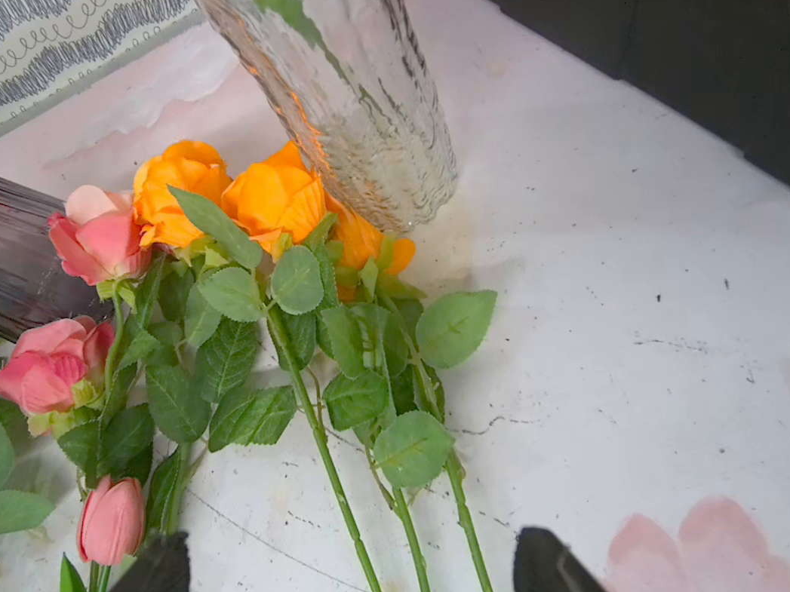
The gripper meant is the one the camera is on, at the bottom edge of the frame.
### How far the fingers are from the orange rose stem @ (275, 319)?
213 mm

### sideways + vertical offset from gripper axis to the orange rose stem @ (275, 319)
45 mm left, then 72 mm down

